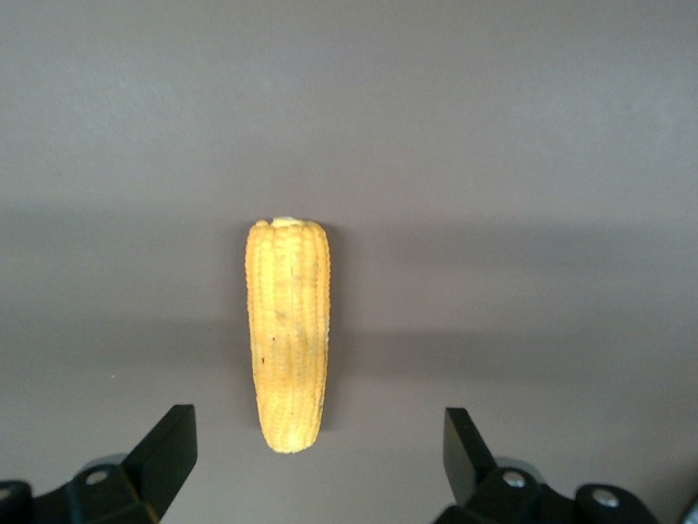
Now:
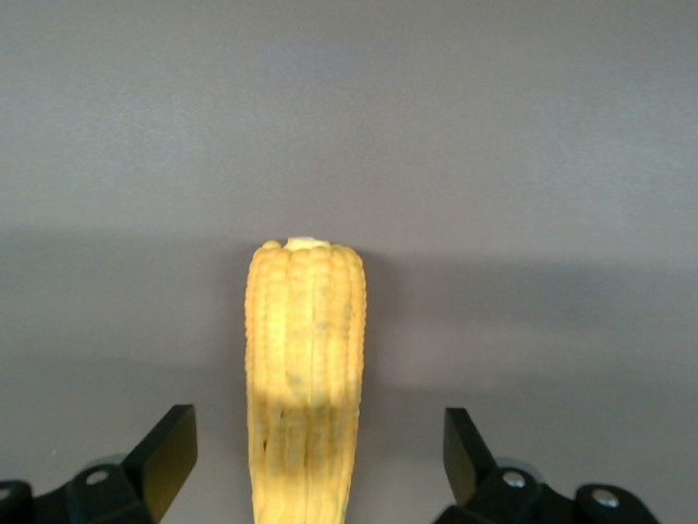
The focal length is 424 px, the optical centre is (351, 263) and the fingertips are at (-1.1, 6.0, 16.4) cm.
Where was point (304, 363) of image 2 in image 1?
[287, 302]
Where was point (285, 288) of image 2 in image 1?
[272, 253]
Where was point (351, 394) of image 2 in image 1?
[321, 324]
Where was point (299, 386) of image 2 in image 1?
[284, 319]
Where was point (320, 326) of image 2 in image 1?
[296, 278]
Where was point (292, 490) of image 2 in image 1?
[283, 390]
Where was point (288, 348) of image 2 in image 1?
[275, 294]
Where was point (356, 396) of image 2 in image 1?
[324, 326]
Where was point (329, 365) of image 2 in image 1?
[304, 303]
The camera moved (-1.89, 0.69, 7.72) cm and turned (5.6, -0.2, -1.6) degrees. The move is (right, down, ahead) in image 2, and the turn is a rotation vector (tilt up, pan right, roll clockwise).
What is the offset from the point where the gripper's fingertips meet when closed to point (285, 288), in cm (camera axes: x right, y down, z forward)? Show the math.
Match in image 1: (272, 253)
Lens distortion: small, but the point shifts too little to triangulate reliably
Depth ≈ 16.3 cm
Right of the camera = (x − centre x) × depth / focal length = (285 − 351) × 16.3 / 424 = -2.5 cm
Down from the camera = (y − centre y) × depth / focal length = (288 − 263) × 16.3 / 424 = 1.0 cm
From the fingertips = (right, down, depth) − fingertips = (-2.5, 1.0, 16.3) − (-1.1, 6.0, 16.4) = (-1.4, -5.0, -0.1) cm
Between the fingers? no
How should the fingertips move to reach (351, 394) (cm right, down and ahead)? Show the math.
Match in image 1: (321, 324)
Lens distortion: small
With the camera's turn undone = (321, 324) rotated by (-5.6, 0.2, 1.6) degrees = (320, 366)
Disparity in x = 320 − 351 = -31 px
Pixels from centre = 320 − 351 = -31 px
Depth = (focal length × move right − pixels from centre × move ahead) / disparity = (424 × (-1.89) − (-31) × 7.72) / (-31) = (-801.36 − (-239.32)) / (-31) = -562.04 / (-31) = 18.1 cm
Right of the camera = (x − centre x) × depth / focal length = (351 − 351) × 18.1 / 424 = 0.0 cm
Down from the camera = (y − centre y) × depth / focal length = (394 − 263) × 18.1 / 424 = 5.6 cm
From the fingertips = (right, down, depth) − fingertips = (0.0, 5.6, 18.1) − (-1.1, 6.0, 16.4) = (1.1, -0.4, 1.7) cm
Between the fingers? no
